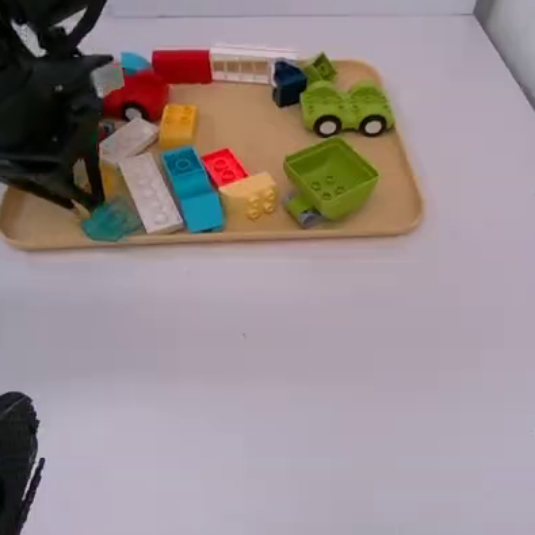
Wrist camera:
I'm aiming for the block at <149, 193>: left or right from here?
Left, I think.
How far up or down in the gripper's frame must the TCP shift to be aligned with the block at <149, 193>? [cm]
It's 10.9 cm down in the gripper's frame.
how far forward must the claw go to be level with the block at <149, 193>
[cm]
Around 37.2 cm to go.
